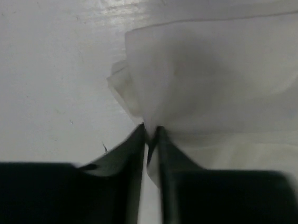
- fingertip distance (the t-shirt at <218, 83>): 6.6 cm.
